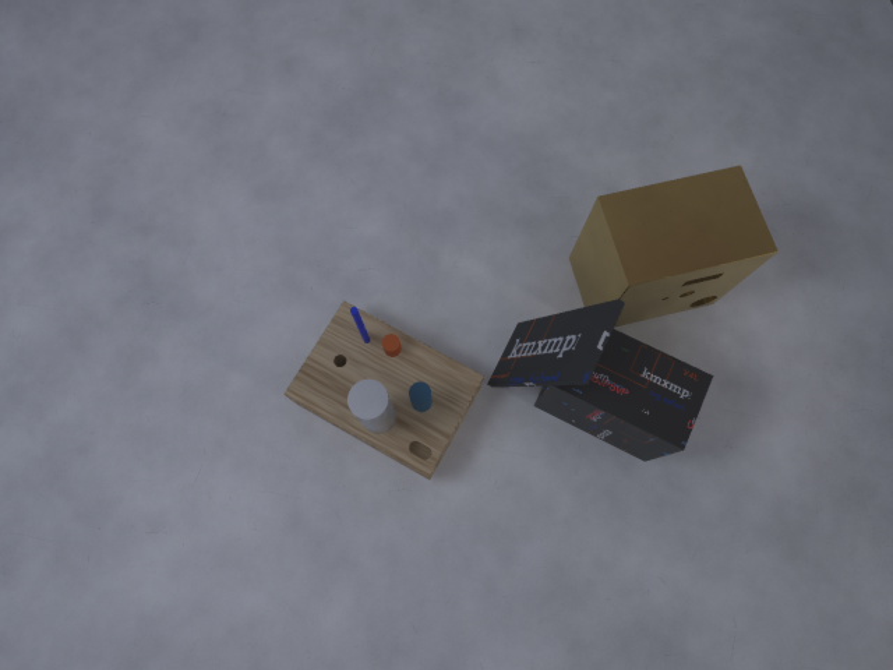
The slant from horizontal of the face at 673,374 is 0°.
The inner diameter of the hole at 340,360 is 9 mm.
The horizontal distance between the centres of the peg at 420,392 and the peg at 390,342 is 41 mm.
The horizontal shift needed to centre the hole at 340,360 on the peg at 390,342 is 36 mm.
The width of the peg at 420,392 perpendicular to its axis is 14 mm.
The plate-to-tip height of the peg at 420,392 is 31 mm.
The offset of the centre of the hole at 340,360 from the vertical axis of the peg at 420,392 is 61 mm.
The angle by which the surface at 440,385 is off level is 0°.
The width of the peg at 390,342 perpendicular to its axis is 12 mm.
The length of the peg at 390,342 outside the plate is 15 mm.
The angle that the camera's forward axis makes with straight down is 17°.
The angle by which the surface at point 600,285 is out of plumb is 0°.
